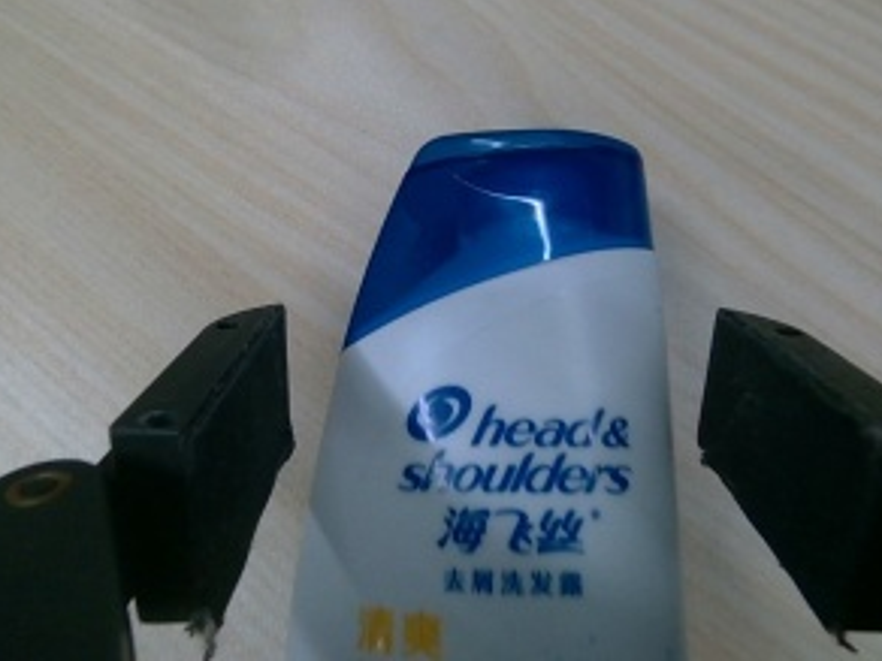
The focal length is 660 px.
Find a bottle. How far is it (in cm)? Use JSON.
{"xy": [490, 532], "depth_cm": 9.1}
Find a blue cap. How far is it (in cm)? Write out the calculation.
Location: (515, 200)
Opposite edges: (377, 247), (638, 161)
Apparent size = √((638 − 377)² + (247 − 161)²) = 275 px
Real size ≈ 4.6 cm
Distance from the camera = focal length × real size ÷ apparent size = 660 × 4.6 ÷ 275 = 11.0 cm
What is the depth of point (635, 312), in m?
0.10
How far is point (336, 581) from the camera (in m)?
0.10
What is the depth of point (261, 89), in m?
0.15
